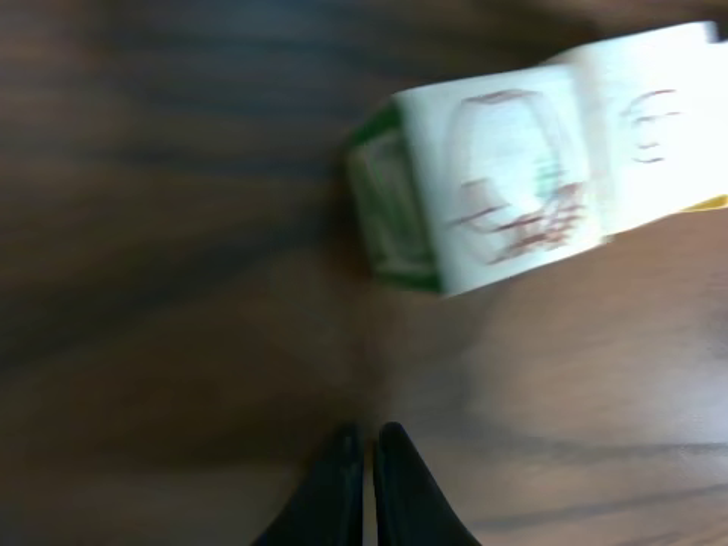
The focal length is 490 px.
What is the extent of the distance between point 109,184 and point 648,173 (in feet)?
0.292

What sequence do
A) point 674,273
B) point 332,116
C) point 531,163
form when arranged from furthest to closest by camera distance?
1. point 674,273
2. point 332,116
3. point 531,163

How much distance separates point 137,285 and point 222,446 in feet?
0.106

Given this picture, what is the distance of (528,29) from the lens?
10.6cm

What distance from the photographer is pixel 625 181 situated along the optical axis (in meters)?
0.080

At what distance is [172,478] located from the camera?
8.6 centimetres

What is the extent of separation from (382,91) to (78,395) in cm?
7.6

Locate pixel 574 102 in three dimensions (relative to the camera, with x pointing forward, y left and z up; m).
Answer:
(0.075, -0.032, 0.026)

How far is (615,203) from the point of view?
0.261 feet

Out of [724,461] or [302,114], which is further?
[724,461]

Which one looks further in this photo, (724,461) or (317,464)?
(724,461)

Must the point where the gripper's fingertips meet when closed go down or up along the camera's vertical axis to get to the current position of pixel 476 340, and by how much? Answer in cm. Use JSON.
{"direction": "up", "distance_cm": 1.9}

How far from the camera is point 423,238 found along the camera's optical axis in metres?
0.071

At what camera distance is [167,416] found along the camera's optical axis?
85 mm

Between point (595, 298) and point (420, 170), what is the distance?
71 mm

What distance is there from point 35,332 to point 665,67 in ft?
0.366

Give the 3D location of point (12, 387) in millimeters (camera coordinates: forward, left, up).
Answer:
(77, 56, -18)

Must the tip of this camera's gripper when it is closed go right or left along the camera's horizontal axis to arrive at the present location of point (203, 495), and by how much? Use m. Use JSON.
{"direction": "left", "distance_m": 0.029}

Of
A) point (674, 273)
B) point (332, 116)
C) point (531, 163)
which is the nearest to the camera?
point (531, 163)

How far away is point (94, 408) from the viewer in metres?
0.082

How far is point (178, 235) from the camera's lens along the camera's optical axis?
8.5 centimetres

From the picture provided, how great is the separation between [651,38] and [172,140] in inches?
3.21

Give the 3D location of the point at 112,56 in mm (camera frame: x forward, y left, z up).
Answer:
(80, 41, 35)

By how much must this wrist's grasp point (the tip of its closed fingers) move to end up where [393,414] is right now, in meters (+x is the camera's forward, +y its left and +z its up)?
(0.005, -0.006, 0.005)

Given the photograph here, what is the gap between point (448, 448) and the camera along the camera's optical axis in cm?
10.5

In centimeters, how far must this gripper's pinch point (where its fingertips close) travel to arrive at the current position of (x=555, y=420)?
4.9

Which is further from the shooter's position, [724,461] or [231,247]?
[724,461]
